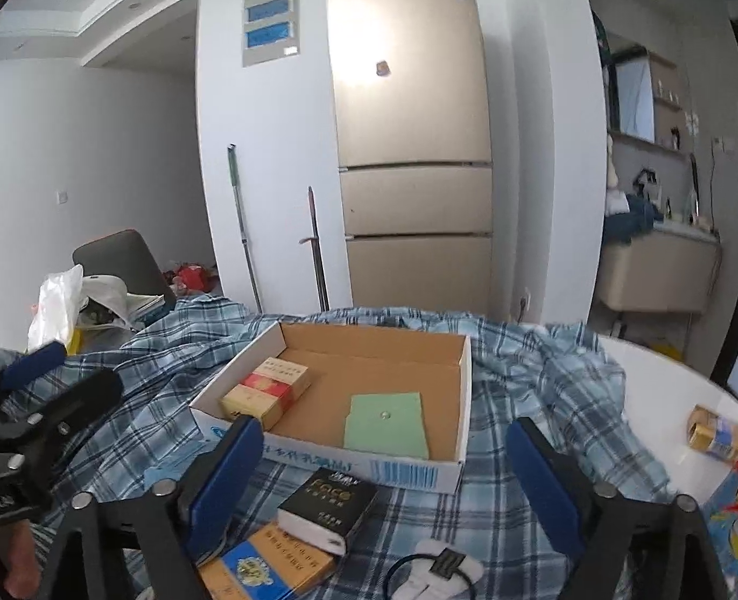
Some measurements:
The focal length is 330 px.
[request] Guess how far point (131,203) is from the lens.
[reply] Around 2343 mm.
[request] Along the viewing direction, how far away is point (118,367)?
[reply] Around 325 mm.
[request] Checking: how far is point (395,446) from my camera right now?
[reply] Close to 257 mm.
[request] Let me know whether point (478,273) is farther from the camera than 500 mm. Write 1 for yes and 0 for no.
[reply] 1
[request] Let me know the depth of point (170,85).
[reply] 2503 mm or so.
